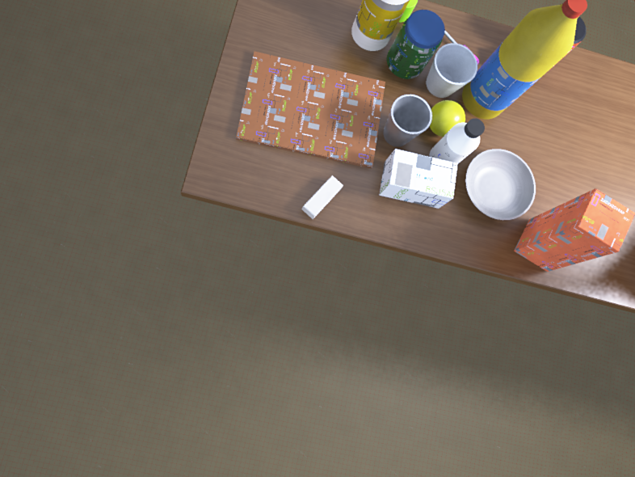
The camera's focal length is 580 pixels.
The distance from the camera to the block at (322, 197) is 40 inches.
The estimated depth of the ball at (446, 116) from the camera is 41 inches.
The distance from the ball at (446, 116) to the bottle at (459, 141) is 3 inches.
